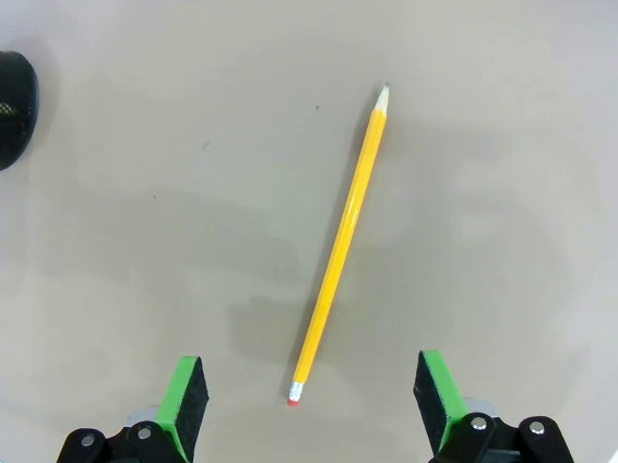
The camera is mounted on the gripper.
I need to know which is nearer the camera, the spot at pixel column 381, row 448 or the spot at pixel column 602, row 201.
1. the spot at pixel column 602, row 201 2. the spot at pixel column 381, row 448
1.

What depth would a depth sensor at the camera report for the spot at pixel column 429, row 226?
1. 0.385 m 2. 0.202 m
2.

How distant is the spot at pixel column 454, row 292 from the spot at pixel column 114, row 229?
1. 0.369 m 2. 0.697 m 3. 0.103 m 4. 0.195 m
4.

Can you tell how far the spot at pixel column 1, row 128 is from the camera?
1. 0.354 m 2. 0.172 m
2.

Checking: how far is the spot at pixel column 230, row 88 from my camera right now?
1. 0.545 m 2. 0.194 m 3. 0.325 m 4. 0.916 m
2.

